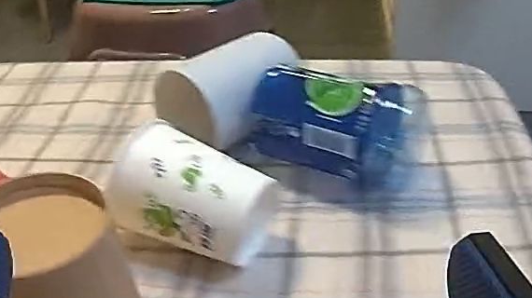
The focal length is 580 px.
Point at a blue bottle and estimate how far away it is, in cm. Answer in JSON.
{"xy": [338, 125], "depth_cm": 35.6}
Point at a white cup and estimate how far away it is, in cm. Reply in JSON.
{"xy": [173, 188], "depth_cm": 30.8}
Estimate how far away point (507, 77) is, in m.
1.383
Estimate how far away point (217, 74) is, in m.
0.408
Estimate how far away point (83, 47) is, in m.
0.968
